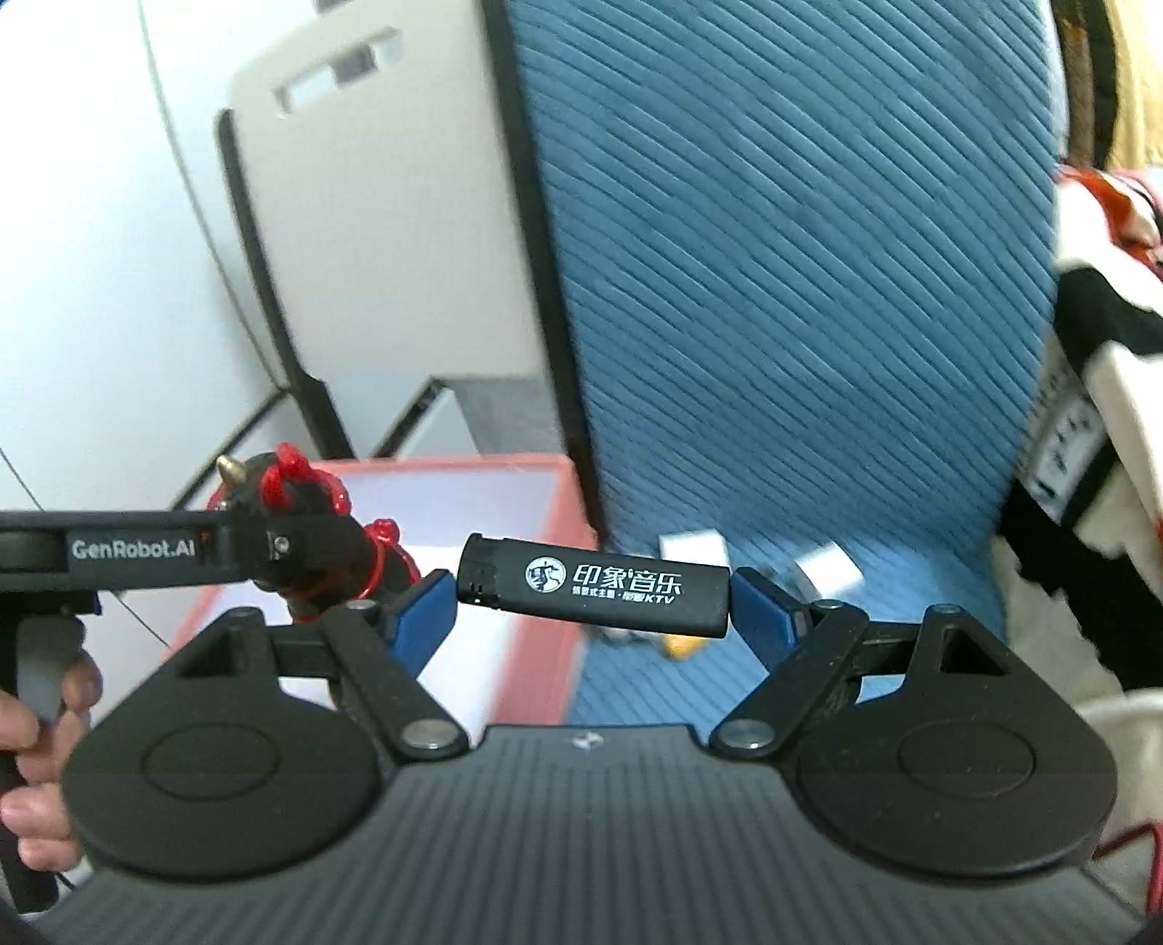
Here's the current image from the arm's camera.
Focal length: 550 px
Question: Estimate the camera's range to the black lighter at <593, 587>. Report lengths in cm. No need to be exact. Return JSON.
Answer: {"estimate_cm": 14}

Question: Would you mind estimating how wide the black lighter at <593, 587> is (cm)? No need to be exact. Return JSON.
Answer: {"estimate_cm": 2}

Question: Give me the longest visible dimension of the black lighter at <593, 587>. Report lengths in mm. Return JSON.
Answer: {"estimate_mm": 72}

